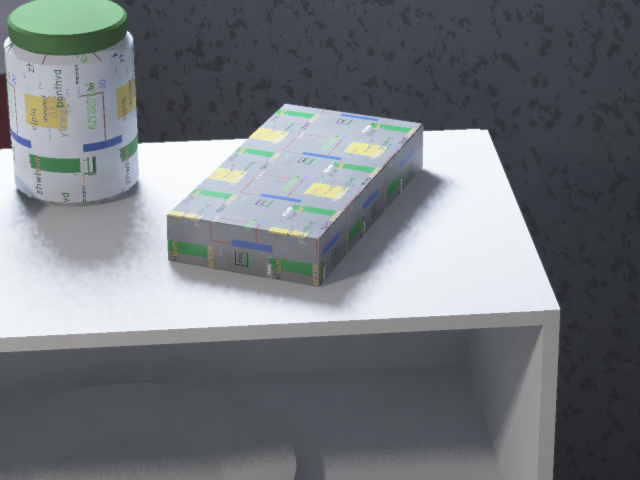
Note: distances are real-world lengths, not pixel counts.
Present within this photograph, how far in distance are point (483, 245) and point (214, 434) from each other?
276 millimetres

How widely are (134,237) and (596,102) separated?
0.484m

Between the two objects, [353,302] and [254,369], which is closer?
[353,302]

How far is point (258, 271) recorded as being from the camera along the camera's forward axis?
4.706ft

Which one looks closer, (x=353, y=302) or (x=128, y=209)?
(x=353, y=302)

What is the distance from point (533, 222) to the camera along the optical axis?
1.897 metres

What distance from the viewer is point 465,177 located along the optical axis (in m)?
1.575

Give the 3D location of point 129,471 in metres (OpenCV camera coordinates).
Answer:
(-0.137, 0.166, 1.589)

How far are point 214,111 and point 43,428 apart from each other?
0.571 meters

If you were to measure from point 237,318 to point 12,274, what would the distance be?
16.2 cm

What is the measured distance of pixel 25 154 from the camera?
1.526 m

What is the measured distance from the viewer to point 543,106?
72.67 inches

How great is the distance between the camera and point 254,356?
1.716 m

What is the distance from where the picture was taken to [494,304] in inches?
55.09

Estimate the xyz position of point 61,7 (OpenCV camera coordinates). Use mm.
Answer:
(-178, -160, 1528)

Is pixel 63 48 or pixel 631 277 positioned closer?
pixel 63 48

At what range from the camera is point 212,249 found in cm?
144.1
